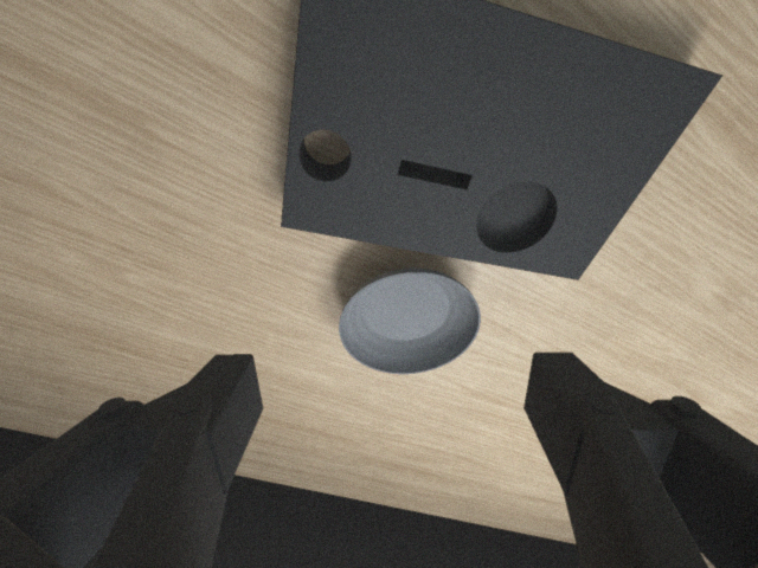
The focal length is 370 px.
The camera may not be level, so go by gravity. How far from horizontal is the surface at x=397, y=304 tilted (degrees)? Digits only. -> 0
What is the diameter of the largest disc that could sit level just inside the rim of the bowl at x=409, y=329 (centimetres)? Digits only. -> 9.0
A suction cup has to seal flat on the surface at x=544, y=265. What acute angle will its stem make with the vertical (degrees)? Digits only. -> 0
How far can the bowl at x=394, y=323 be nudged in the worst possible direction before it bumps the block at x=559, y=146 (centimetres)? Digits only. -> 1.2
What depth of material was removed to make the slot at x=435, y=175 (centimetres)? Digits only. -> 1.1
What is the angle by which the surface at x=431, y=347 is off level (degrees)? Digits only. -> 38
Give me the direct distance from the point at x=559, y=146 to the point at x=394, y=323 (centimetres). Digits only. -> 14.9
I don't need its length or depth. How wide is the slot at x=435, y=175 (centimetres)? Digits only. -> 0.8
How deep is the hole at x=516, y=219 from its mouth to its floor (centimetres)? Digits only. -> 1.2
